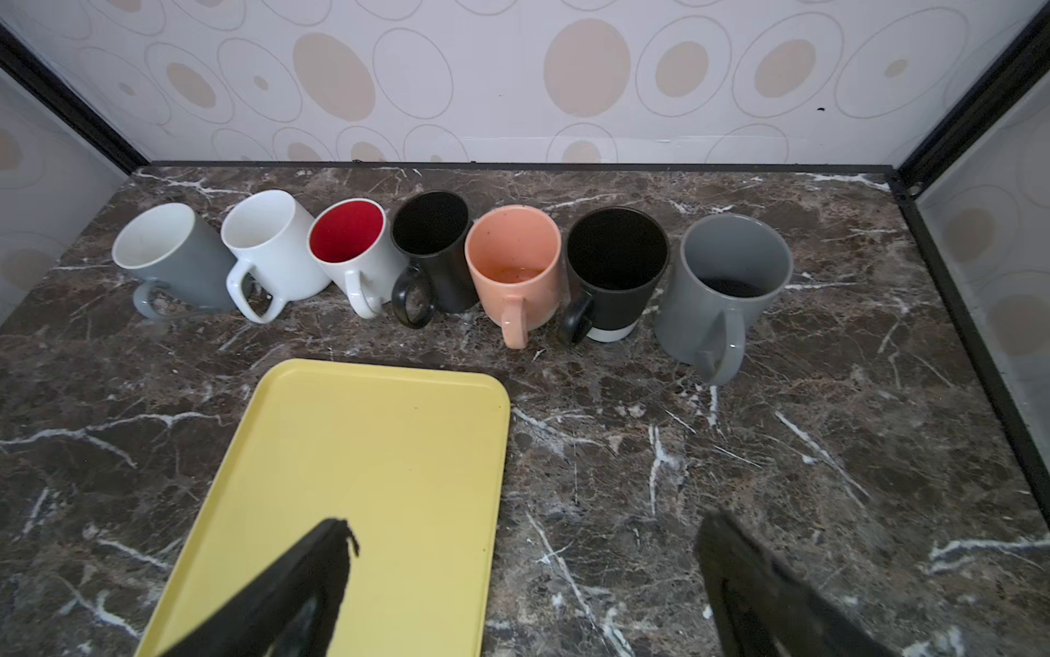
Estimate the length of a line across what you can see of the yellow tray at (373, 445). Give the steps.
True span ≈ 26.9 cm
Edges: (203, 506), (495, 530)
Span in pixels = √((495 − 203)² + (530 − 506)²) = 293 px
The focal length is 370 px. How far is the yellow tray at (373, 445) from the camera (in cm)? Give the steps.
Depth = focal length × true span ÷ span in pixels = 370 × 26.9 ÷ 293 = 34.0 cm
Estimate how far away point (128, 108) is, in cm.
56.7
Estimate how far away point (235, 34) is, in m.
0.463
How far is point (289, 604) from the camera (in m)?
0.071
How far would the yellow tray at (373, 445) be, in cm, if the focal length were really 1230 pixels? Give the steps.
Depth = focal length × true span ÷ span in pixels = 1230 × 26.9 ÷ 293 = 112.9 cm
